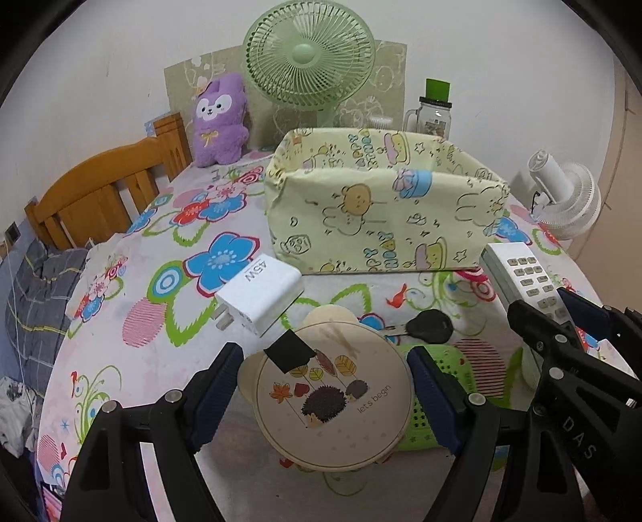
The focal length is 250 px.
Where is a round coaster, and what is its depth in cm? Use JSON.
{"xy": [333, 398], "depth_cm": 10.0}
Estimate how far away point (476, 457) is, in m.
0.04
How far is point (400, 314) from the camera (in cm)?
19.1
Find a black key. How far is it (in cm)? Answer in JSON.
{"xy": [427, 327], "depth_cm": 17.8}
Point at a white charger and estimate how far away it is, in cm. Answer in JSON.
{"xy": [259, 295], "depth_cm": 17.7}
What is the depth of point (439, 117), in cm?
38.6
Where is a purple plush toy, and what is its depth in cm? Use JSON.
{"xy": [219, 121], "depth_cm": 40.8}
